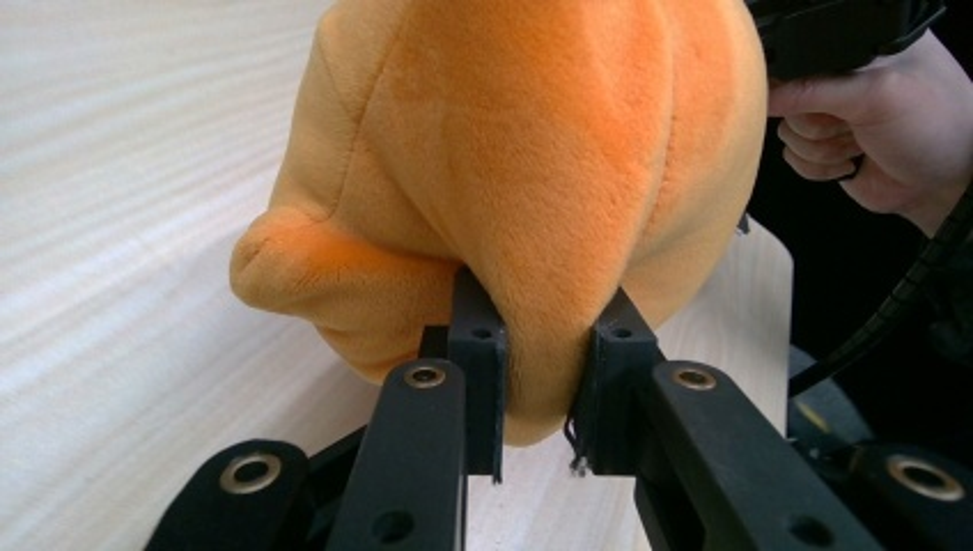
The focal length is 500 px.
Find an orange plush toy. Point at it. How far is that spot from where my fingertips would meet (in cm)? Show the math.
Where the fingertips would meet: pixel (528, 308), depth ≈ 11.4 cm
Orange plush toy: pixel (528, 134), depth ≈ 7.7 cm
Ahead = object depth - fingertip depth = 7.7 - 11.4 = -3.7 cm
Right of the fingertips ≈ -0.3 cm
Down from the fingertips ≈ -2.9 cm
Total distance = sqrt(ahead^2 + right^2 + down^2) = sqrt((-3.7)^2 + (-0.3)^2 + (-2.9)^2) = 4.7 cm
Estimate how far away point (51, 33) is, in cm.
22.9
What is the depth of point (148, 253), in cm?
18.4
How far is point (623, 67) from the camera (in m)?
0.077
